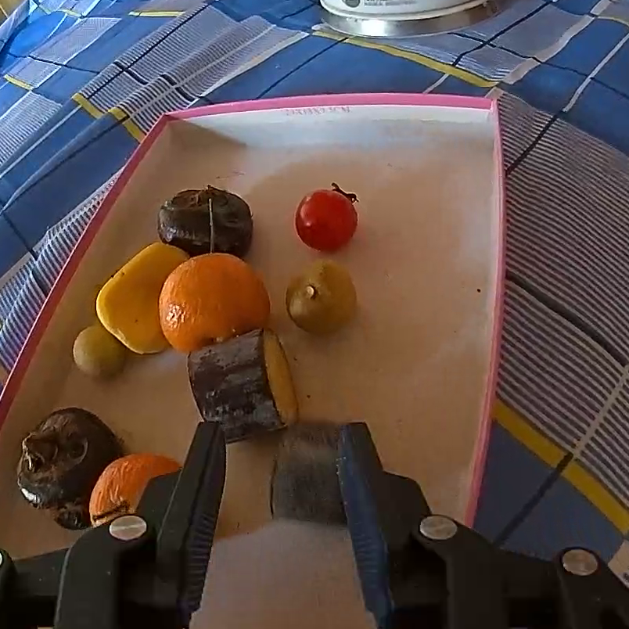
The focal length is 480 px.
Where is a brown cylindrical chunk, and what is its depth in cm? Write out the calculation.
Pixel: (239, 381)
Edges: (228, 340), (257, 432)
Apparent size = √((257 − 228)² + (432 − 340)²) = 96 px
True size ≈ 3.0 cm
Distance = focal length × true size ÷ apparent size = 480 × 3.0 ÷ 96 = 15.0 cm
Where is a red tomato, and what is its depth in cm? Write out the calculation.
Pixel: (326, 218)
Edges: (309, 246), (344, 191)
Apparent size = √((344 − 309)² + (246 − 191)²) = 65 px
True size ≈ 2.7 cm
Distance = focal length × true size ÷ apparent size = 480 × 2.7 ÷ 65 = 19.9 cm
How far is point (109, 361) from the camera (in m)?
0.194
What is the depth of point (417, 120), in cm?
20.9
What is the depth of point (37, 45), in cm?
61.2
